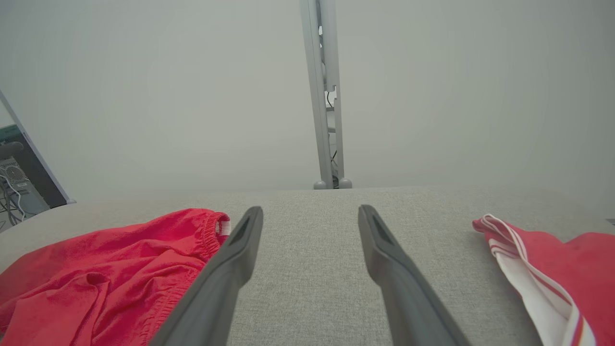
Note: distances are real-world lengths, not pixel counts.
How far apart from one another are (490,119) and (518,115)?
2.35 inches

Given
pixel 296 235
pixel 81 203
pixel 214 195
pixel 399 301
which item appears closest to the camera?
pixel 399 301

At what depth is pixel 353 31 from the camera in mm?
524

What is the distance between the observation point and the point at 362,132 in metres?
0.633

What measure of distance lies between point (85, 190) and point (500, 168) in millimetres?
1337

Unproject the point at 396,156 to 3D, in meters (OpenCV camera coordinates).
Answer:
(0.246, -0.097, 0.649)

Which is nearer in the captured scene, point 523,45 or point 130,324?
point 130,324

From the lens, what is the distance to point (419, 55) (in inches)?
20.61

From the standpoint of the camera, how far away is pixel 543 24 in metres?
0.454

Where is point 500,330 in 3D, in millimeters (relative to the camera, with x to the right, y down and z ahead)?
(140, 101, 165)

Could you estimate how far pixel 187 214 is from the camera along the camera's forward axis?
11.67 inches

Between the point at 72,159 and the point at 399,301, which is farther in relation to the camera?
the point at 72,159

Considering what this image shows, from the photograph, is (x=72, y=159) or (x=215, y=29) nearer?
(x=215, y=29)

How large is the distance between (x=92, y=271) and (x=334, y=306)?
240mm

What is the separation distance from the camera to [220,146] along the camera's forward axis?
69.4cm

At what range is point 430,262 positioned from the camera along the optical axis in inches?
9.01

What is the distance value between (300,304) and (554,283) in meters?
0.184

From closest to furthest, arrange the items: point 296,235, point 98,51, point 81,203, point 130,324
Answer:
1. point 130,324
2. point 296,235
3. point 81,203
4. point 98,51

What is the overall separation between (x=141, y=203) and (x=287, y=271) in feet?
1.233

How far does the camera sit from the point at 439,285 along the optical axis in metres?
0.204

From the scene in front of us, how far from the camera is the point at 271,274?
239 mm

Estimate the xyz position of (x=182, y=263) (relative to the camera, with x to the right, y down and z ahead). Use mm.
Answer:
(-118, 68, 224)

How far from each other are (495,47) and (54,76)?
1145 millimetres
